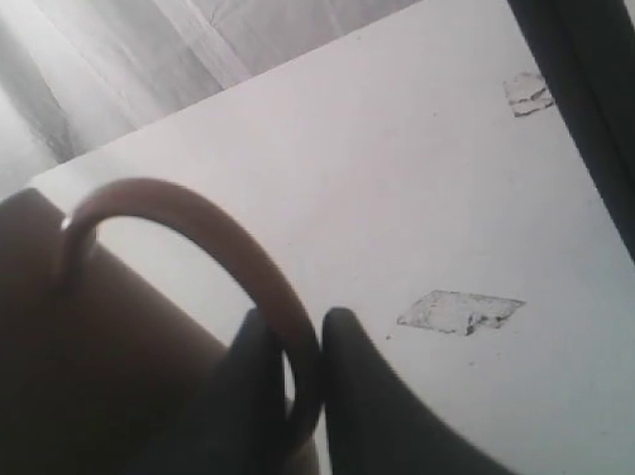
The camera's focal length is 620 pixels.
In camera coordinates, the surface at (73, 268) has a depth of 11.9 cm.
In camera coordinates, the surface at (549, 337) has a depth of 22.8 cm.
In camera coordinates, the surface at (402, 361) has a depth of 25.9 cm.
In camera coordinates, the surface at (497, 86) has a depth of 37.7 cm.
